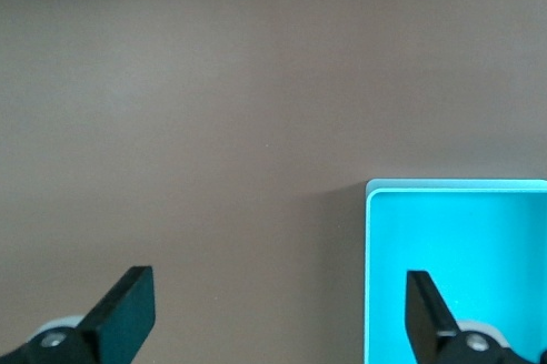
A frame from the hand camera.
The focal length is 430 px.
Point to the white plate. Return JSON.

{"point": null}

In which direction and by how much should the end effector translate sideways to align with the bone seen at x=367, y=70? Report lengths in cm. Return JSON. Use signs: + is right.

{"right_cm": null}

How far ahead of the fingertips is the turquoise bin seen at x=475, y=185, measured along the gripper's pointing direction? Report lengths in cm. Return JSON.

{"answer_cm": 28.7}

